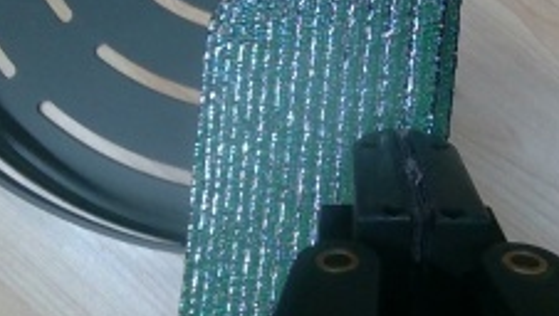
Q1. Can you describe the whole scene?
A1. A glittery green pad with silvery ridges stands out in the middle, with the black gripper reaching in from the lower right. Behind it on the left is part of a dark, round object with long curved slots. Everything is over a light surface with a wood grain.

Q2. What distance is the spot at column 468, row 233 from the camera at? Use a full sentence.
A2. The camera sees the spot at column 468, row 233 at a depth of 8 cm.

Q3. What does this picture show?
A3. A black gripper is at a green sponge-like pad with shiny silvery stripes, beside a dark round slotted object on a pale wood-look surface.

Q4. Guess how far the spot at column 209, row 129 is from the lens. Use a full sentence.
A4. Along the camera's viewing axis, the spot at column 209, row 129 is 19 cm out.

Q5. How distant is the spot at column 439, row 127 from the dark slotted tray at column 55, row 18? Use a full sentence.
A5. The Euclidean distance from the dark slotted tray at column 55, row 18 to the spot at column 439, row 127 measures 24 cm.

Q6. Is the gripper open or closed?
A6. Closed, or very nearly so.

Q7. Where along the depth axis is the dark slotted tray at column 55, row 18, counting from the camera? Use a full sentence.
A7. The z-distance from the camera to the dark slotted tray at column 55, row 18 is 29 cm.

